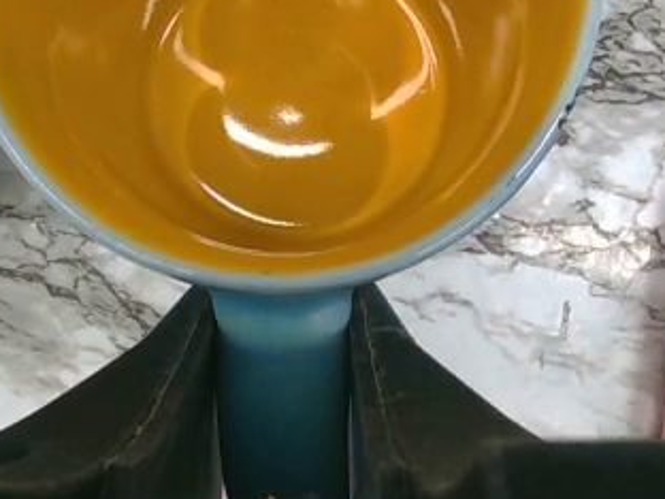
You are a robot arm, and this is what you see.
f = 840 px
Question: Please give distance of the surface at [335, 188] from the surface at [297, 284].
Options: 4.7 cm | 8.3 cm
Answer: 4.7 cm

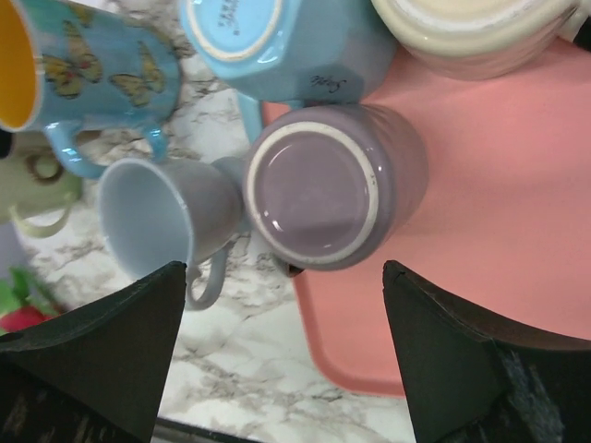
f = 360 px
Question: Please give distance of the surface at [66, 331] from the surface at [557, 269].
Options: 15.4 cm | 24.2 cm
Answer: 24.2 cm

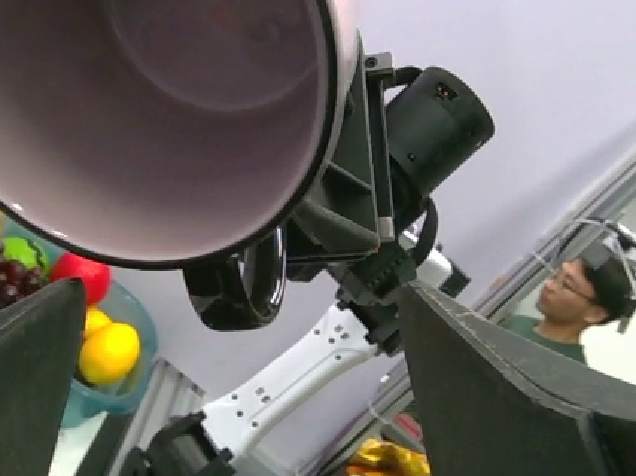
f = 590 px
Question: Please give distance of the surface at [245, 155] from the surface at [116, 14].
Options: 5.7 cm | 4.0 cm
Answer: 5.7 cm

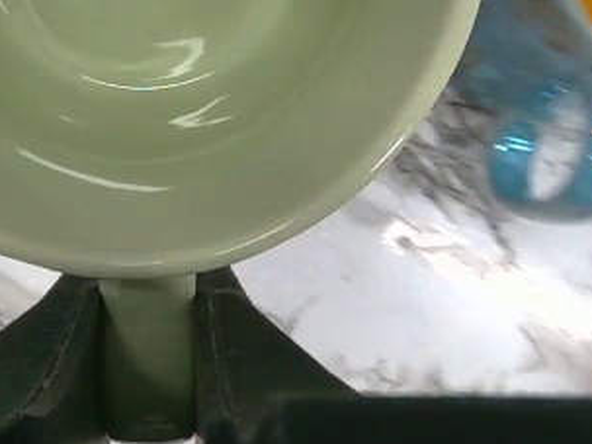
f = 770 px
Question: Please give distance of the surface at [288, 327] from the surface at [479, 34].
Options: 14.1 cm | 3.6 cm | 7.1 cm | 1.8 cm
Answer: 14.1 cm

